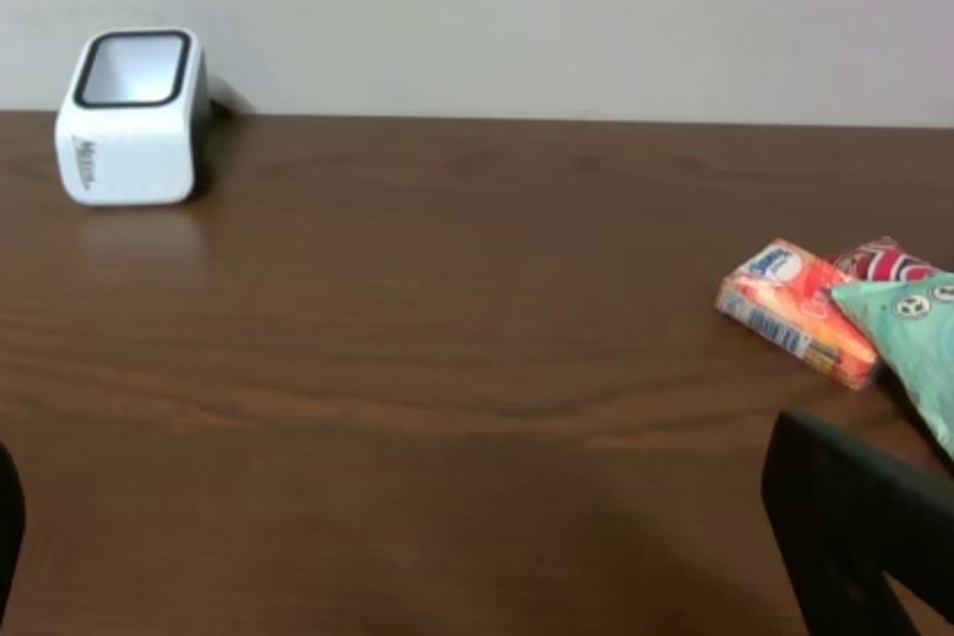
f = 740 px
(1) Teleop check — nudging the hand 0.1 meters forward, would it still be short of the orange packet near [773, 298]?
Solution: yep
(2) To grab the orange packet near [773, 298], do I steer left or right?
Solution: Pretty sure it's right.
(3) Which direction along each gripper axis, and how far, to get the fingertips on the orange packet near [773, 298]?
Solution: Shift 0.192 meters to the right, 0.110 meters down and 0.239 meters forward.
